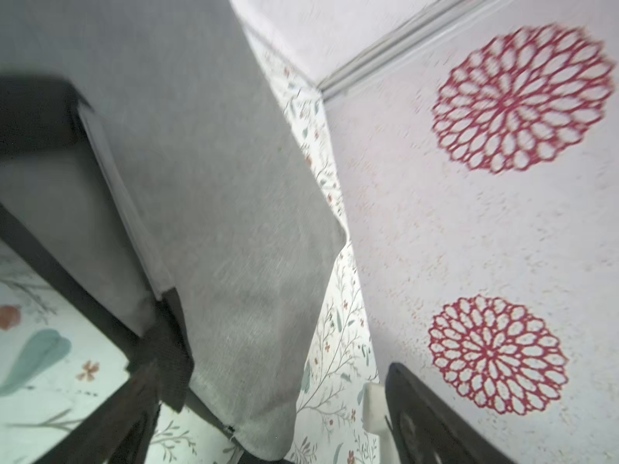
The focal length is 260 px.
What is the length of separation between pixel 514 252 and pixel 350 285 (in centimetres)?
25.7

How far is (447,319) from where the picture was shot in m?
0.490

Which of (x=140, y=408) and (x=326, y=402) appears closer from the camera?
(x=140, y=408)

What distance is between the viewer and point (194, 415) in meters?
0.173

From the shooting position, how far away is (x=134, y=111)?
0.488 ft

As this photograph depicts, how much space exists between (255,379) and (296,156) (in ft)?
0.757

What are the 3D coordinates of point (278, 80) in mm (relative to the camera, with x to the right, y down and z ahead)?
(-48, -209, 377)

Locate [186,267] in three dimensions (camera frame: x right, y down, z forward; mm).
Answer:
(-86, 23, 172)

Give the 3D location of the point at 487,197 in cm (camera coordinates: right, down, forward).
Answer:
(28.8, -5.4, 46.1)

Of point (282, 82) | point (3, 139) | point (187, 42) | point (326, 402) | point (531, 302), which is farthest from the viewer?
point (531, 302)

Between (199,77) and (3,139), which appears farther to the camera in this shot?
(199,77)

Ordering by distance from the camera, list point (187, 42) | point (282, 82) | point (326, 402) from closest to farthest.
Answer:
1. point (187, 42)
2. point (326, 402)
3. point (282, 82)

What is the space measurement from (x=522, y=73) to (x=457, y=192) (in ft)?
0.609

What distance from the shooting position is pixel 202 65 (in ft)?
0.668

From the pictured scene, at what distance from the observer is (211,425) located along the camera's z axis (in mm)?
182

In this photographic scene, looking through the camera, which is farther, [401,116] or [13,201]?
[401,116]

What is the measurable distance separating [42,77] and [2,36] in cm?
1.9

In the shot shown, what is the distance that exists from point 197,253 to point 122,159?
73 millimetres

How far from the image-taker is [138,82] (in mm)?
153

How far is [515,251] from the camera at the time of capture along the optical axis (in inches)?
17.43

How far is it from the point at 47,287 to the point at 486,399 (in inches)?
23.35

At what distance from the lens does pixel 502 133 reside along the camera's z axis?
0.451 metres

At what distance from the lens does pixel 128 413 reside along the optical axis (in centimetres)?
6.9
